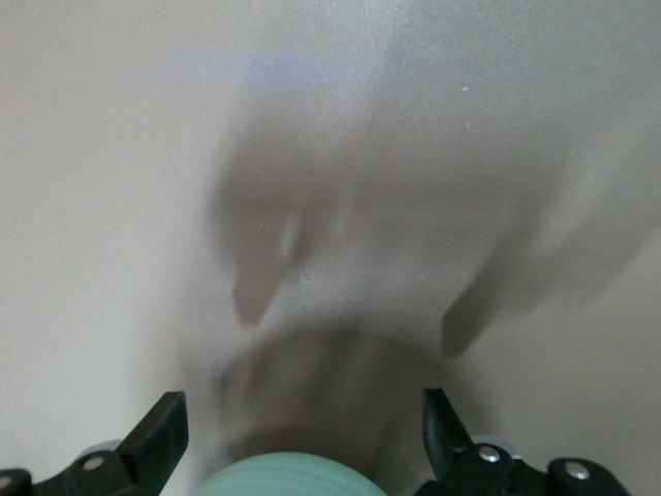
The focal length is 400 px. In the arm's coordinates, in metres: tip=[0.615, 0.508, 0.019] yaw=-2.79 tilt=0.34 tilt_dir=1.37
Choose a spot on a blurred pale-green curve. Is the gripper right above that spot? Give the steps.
Blurred pale-green curve: pixel (279, 477)
Spot straight below the gripper: (316, 364)
Gap right in the picture ≈ -0.010 m
Gap up in the picture ≈ -0.033 m
Picture right, in the arm's axes = (cos(yaw), sin(yaw)) = (cos(-2.79), sin(-2.79)) = (-0.939, -0.344)
Picture up, in the arm's axes = (-sin(yaw), cos(yaw)) = (0.344, -0.939)
Move = gap right × picture right + gap up × picture up = -0.010 × (-0.939, -0.344) + (-0.033) × (0.344, -0.939) = (-0.002, 0.034) m
New position = tip + move = (0.615, 0.508) + (-0.002, 0.034) = (0.613, 0.542) m
Length of the move = √((-0.002)² + 0.034²) = 0.034 m
Lined up (within 0.02 m)? 0.034 ≥ 0.02, so no
